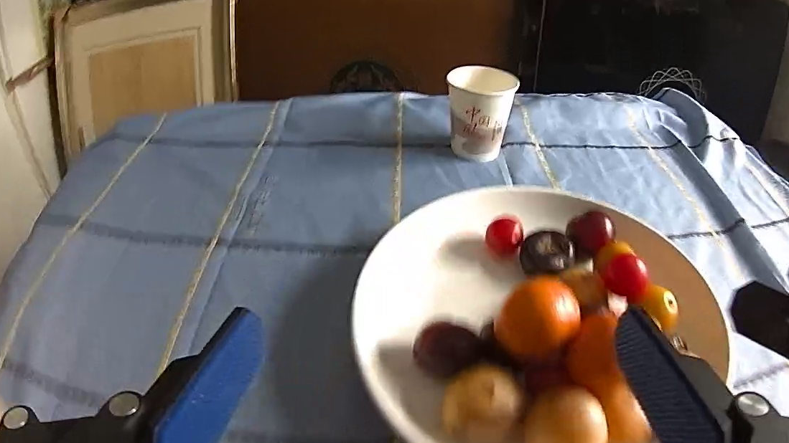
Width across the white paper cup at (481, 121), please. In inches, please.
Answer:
roughly 2.5 inches
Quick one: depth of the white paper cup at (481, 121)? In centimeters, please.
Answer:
roughly 44.0 centimeters
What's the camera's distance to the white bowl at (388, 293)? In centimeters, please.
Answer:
roughly 28.6 centimeters
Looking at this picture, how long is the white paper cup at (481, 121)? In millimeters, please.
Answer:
roughly 105 millimeters
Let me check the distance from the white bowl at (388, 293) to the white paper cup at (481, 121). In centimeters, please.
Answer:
roughly 22.1 centimeters
